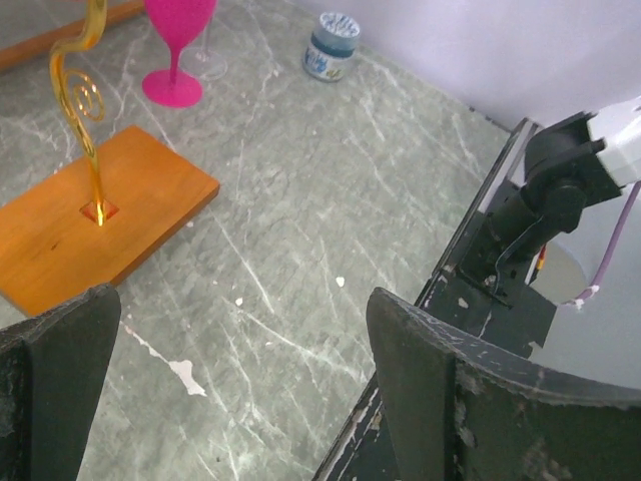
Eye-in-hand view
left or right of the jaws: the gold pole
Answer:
left
